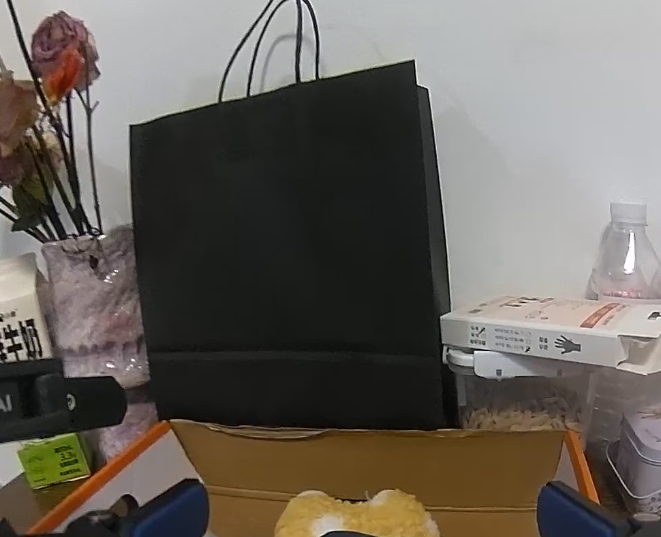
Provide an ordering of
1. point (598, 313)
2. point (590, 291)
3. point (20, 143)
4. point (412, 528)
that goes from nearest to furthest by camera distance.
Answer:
point (412, 528) → point (598, 313) → point (20, 143) → point (590, 291)

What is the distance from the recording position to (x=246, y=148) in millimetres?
367

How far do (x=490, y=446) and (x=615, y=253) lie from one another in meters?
0.196

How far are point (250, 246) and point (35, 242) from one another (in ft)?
1.314

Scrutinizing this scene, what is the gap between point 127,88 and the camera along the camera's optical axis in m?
0.516

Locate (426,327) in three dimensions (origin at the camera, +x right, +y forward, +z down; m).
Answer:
(0.064, 0.334, 0.039)

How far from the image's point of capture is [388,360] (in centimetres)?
34.8

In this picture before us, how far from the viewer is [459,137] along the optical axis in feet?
1.391

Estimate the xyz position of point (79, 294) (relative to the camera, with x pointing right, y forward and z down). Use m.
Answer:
(-0.225, 0.415, 0.015)

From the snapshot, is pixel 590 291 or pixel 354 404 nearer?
pixel 354 404

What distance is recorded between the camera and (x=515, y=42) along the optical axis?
394 millimetres

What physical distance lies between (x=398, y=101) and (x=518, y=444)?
24.6cm

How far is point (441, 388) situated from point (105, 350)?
0.966 ft

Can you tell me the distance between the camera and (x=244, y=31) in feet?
1.530

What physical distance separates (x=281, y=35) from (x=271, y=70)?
0.038 meters

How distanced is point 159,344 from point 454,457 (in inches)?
10.23

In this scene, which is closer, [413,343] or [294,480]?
[413,343]

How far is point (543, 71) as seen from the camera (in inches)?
15.39

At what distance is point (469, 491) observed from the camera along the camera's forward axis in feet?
1.093

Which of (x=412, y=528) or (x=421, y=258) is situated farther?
(x=421, y=258)

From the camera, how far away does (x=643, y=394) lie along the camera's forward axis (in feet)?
1.141

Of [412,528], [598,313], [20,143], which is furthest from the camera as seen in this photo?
[20,143]

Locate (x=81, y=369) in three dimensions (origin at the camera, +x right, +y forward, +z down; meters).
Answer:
(-0.234, 0.426, 0.084)
